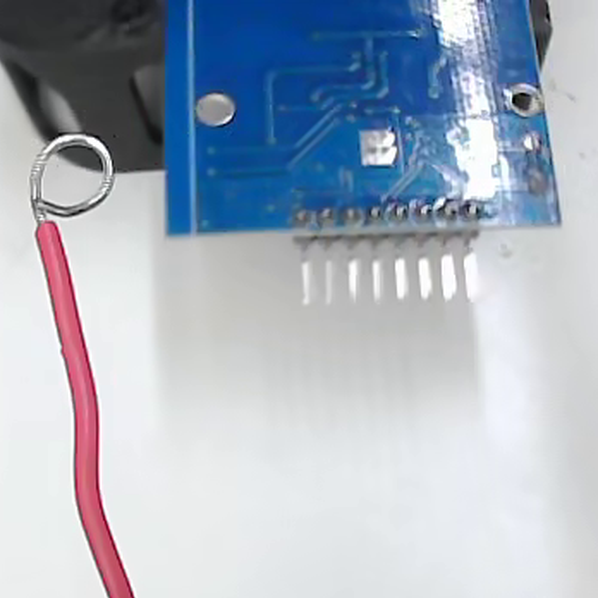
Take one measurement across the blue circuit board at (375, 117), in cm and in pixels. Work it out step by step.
True span ≈ 8.7 cm
Edges: (167, 117), (545, 117)
Span in pixels = 545 - 167 = 378 px
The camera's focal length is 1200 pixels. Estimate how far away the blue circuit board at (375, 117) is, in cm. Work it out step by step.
Depth = focal length * true span / span in pixels = 1200 * 8.7 / 378 = 27.6 cm
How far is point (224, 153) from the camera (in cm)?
26.0
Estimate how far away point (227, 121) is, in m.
0.260
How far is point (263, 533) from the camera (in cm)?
32.5
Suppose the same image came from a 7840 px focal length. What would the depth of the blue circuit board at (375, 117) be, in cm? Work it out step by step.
Depth = focal length * true span / span in pixels = 7840 * 8.7 / 378 = 180.4 cm
